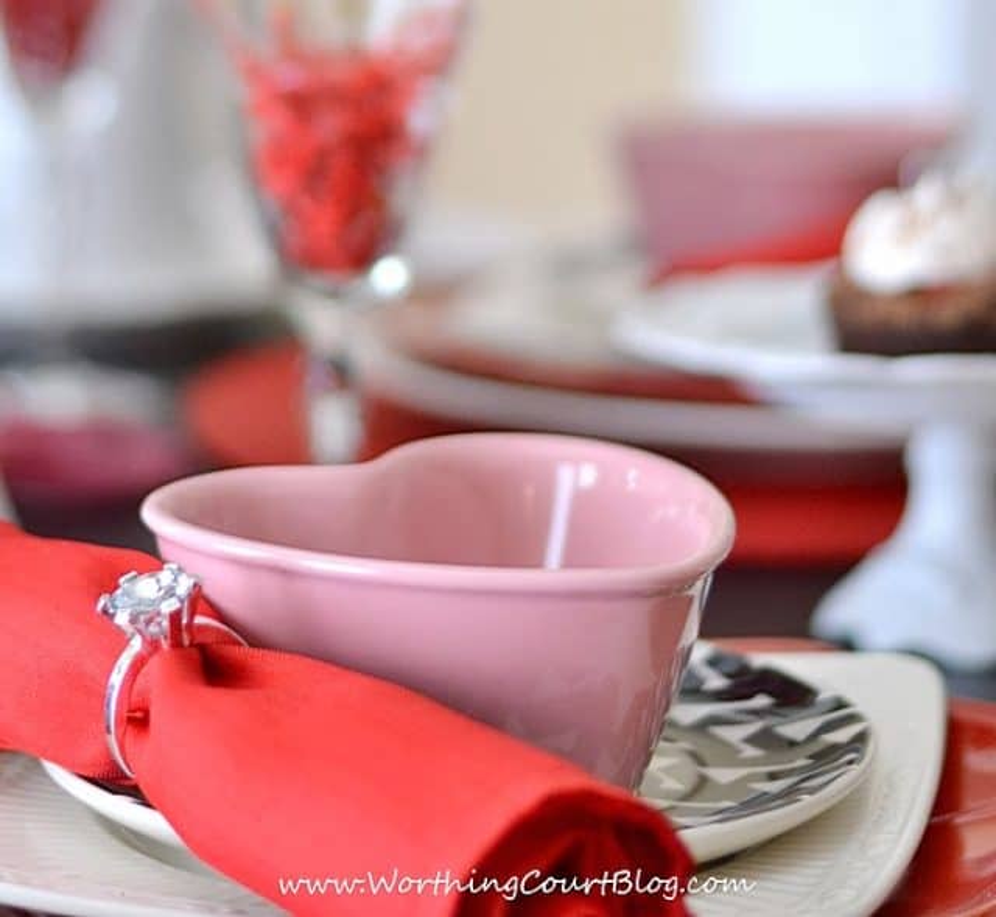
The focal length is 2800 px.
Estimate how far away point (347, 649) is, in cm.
64.1
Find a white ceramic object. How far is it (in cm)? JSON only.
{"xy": [677, 755], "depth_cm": 69.2}
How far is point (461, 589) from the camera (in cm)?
62.6
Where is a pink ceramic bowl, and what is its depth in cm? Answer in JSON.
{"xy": [473, 578], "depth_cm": 62.5}
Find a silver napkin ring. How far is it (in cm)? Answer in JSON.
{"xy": [148, 635], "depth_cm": 64.2}
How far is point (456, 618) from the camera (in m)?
0.630
